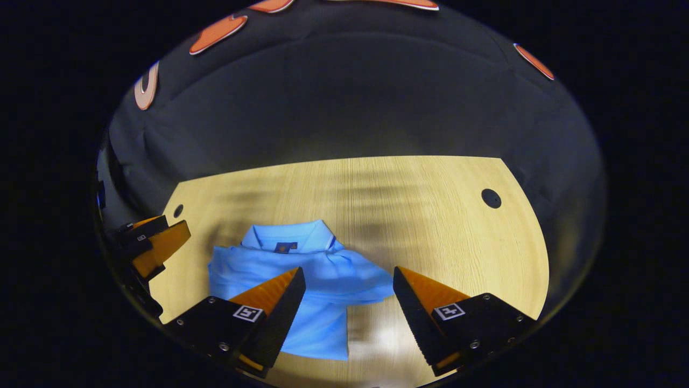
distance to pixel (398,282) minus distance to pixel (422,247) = -113 mm
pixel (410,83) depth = 212 mm
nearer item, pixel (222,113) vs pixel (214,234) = pixel (222,113)
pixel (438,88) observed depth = 211 mm
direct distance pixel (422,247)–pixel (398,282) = 136 mm
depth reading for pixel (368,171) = 368 mm
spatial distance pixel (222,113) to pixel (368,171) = 338 mm
